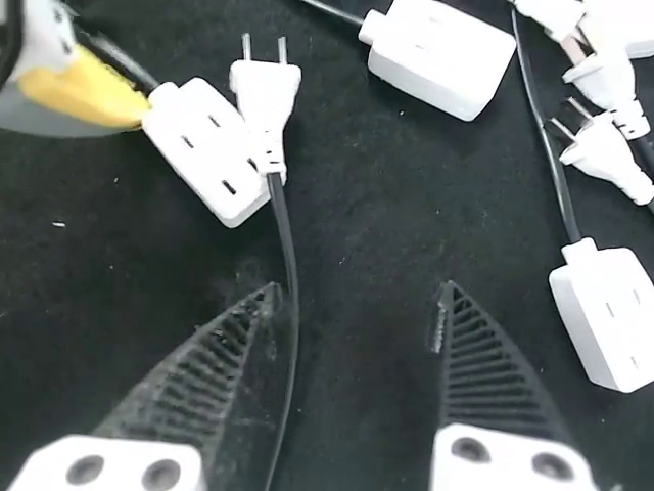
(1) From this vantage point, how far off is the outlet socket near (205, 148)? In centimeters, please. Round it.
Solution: 16 centimeters.
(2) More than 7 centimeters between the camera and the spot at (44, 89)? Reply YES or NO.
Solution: YES.
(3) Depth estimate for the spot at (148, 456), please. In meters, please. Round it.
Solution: 0.07 meters.
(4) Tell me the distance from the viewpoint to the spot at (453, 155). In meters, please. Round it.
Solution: 0.19 meters.
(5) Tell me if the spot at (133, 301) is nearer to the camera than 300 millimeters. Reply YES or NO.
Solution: YES.
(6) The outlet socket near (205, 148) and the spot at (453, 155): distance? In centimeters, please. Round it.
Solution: 10 centimeters.
